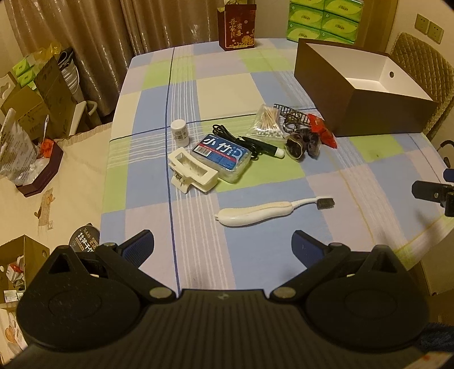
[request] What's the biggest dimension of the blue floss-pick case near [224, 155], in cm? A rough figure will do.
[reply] 9cm.
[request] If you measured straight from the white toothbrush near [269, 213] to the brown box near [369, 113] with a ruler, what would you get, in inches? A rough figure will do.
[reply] 11in.
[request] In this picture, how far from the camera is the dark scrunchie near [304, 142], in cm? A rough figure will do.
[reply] 32cm.
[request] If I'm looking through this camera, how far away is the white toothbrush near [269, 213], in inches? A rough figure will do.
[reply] 11in.
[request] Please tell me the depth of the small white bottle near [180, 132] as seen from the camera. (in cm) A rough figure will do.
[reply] 34cm.
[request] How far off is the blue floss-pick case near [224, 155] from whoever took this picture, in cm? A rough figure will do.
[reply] 32cm.
